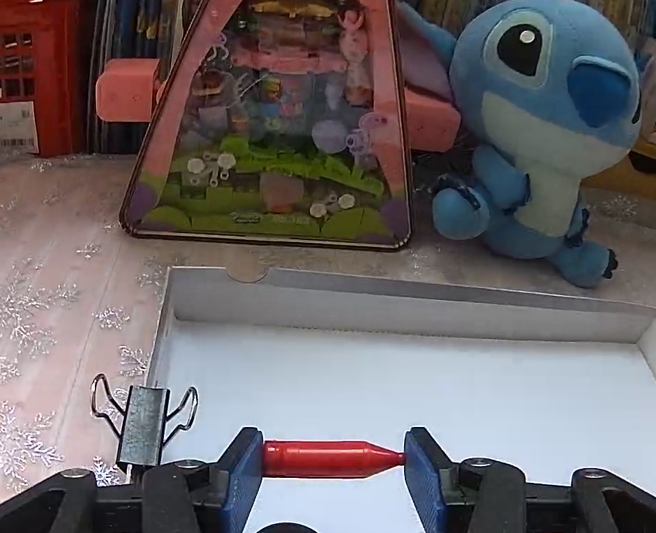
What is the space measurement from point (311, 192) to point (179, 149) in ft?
0.272

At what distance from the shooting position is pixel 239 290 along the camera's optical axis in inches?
9.68

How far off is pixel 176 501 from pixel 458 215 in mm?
260

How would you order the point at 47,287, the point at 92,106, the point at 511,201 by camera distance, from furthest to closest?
the point at 92,106 > the point at 511,201 > the point at 47,287

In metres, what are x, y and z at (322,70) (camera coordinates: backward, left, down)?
(-0.275, 0.004, -0.109)

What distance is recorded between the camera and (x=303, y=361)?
246 millimetres

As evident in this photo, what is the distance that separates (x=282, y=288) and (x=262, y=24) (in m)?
0.142

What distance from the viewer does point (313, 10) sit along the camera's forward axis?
25.4 centimetres

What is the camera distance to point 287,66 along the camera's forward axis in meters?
0.273

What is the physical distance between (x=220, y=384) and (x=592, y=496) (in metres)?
0.175

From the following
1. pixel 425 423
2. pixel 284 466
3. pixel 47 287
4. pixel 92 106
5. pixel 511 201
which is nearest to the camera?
pixel 284 466

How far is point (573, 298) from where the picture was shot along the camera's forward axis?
0.903 feet

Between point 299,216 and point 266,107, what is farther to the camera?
point 299,216

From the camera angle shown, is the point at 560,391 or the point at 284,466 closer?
the point at 284,466

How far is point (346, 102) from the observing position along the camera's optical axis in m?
0.285

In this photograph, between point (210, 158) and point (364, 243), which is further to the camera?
point (364, 243)

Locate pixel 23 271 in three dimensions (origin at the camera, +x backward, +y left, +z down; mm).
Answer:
(-255, 170, -1)

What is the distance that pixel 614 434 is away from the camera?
0.240m

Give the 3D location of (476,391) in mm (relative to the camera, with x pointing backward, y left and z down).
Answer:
(-249, -75, 62)

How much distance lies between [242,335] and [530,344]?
0.532 ft

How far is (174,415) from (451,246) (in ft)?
0.726

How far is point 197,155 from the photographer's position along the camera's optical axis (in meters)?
0.288

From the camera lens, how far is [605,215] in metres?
0.424
